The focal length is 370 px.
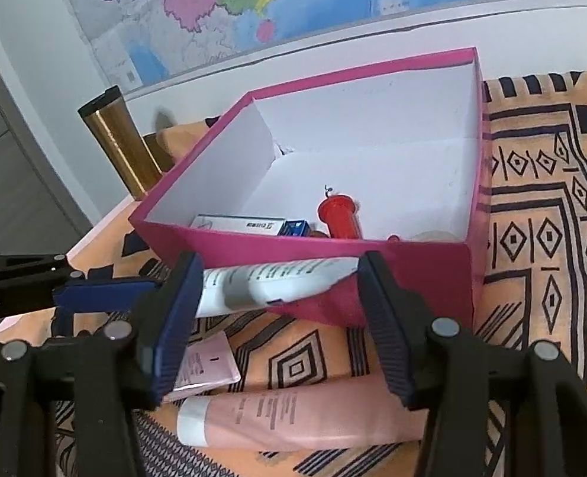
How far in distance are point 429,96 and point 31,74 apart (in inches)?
50.83

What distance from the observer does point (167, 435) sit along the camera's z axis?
24.9 cm

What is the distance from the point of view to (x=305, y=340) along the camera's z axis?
0.28m

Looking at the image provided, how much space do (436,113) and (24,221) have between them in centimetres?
150.7

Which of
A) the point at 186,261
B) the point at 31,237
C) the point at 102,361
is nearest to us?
the point at 102,361

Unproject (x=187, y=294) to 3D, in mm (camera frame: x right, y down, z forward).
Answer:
(-29, 16, 99)

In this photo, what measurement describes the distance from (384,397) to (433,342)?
0.496ft

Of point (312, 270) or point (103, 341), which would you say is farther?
point (312, 270)

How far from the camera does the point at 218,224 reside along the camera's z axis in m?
0.36

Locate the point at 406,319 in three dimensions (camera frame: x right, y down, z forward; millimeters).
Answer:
(27, 21, 85)

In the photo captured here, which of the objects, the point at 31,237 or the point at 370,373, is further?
the point at 31,237

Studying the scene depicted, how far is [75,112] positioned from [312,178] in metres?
0.90

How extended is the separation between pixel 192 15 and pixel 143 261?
378 millimetres

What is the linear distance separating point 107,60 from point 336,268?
773mm

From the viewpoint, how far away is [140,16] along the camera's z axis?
1.705 feet

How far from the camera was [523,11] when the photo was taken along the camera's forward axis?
263 millimetres

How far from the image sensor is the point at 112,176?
1090mm

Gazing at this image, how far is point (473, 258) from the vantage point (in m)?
0.17

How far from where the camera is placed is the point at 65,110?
0.96 metres

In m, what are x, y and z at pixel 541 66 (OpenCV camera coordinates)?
(0.273, -0.167, 0.292)

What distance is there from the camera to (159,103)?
67.3cm

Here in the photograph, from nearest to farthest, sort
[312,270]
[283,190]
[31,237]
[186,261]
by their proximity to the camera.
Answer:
[186,261] → [312,270] → [283,190] → [31,237]

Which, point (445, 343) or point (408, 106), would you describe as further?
point (408, 106)
